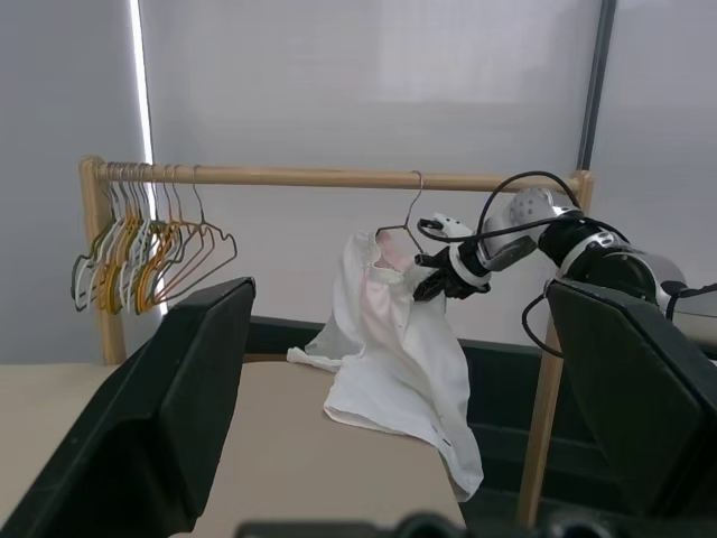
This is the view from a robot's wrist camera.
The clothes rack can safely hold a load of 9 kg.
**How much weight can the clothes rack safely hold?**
The clothes rack can safely hold 9 kg.

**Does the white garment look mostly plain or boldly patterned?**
It looks mostly plain, with soft folds and creases in the fabric.

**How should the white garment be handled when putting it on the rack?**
Hold the fabric gently and keep it supported so it doesn't slip off or stretch.

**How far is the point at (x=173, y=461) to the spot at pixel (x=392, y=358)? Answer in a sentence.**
It comes to 62.9 cm.

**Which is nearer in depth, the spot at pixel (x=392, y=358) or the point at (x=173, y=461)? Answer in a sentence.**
I'd say the point at (x=173, y=461).

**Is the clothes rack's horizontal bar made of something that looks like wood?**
Yes, it looks like wood.

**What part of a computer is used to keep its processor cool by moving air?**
A fan

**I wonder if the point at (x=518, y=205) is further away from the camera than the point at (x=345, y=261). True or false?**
false

